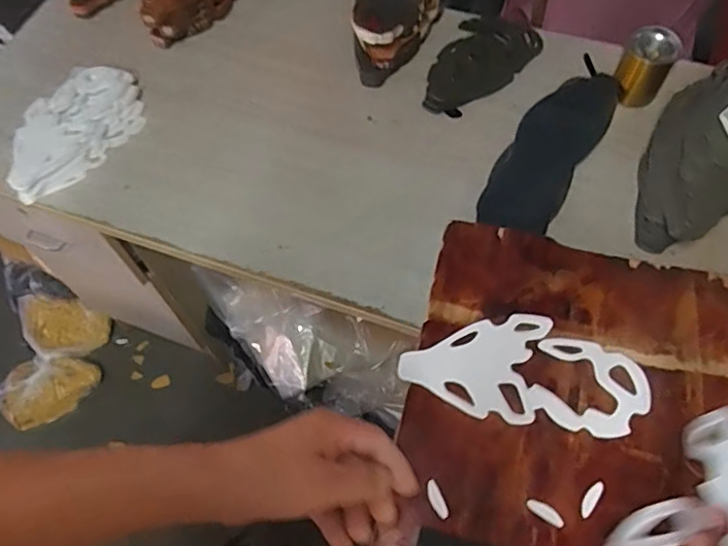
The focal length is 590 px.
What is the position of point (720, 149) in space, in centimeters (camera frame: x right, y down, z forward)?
(39.4, -13.6, 65.1)

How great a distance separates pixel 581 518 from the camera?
0.50 meters

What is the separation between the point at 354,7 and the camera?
35.43 inches

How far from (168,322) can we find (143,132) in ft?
2.32

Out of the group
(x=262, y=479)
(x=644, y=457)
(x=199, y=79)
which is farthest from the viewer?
(x=199, y=79)

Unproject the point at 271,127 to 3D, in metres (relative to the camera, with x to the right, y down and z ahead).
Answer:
(-0.141, -0.223, 0.901)

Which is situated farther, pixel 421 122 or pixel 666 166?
pixel 421 122

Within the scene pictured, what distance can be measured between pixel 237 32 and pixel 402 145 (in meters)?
0.36

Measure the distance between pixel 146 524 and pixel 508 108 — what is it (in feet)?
2.39

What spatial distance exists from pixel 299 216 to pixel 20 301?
3.630 feet

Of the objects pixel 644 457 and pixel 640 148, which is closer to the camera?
pixel 644 457

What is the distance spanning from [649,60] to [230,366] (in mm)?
1110

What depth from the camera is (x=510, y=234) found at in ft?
2.06

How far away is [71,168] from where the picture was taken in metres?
0.85

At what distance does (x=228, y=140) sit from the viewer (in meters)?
0.89

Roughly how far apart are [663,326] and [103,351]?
4.506 ft

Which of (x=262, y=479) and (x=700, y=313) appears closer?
(x=262, y=479)

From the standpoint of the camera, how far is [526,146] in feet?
2.69

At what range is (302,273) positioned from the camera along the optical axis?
771 millimetres

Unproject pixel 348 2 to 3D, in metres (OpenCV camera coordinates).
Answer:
(-0.025, -0.431, 0.938)

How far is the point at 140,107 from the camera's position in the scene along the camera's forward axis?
90.8 centimetres

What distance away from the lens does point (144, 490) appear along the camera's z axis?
1.213 feet

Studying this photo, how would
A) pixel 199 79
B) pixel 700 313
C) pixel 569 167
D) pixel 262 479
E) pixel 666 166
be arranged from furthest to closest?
pixel 199 79, pixel 569 167, pixel 666 166, pixel 700 313, pixel 262 479
